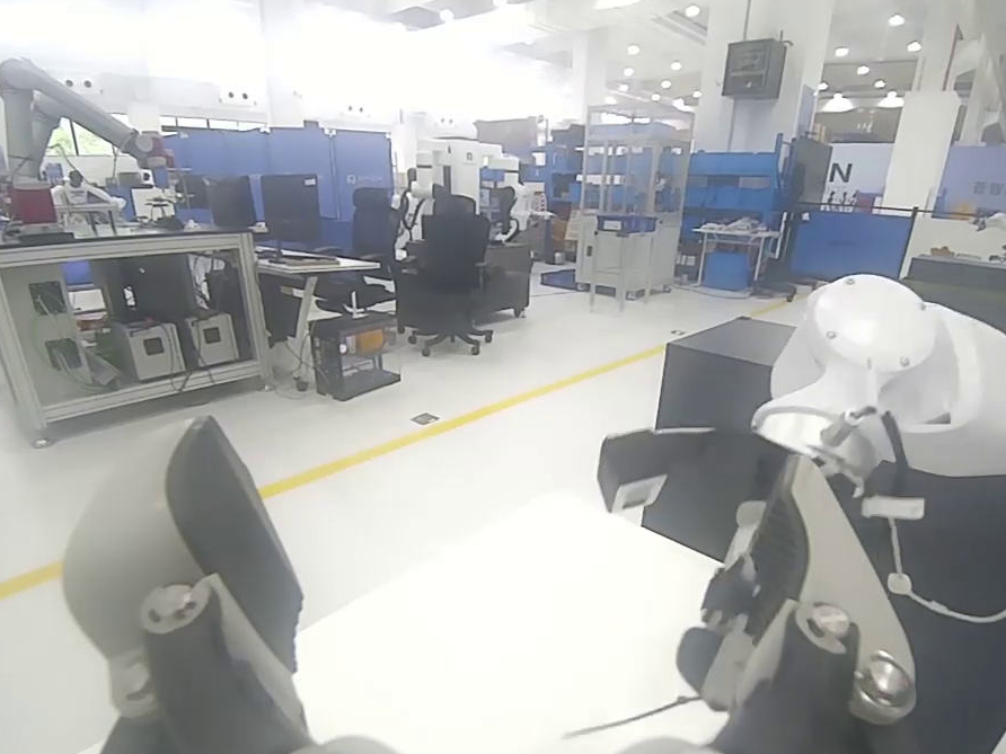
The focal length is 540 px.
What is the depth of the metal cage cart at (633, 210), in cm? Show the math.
True span ≈ 111.8 cm
Endpoints: (578, 204), (681, 216)
Span in pixels = √((681 - 578)² + (216 - 204)²) = 104 px
Distance from the camera = focal length · true span / span in pixels = 540 · 111.8 / 104 = 580.5 cm
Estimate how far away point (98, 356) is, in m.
2.765
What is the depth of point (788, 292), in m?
5.926
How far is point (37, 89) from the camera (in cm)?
258.8
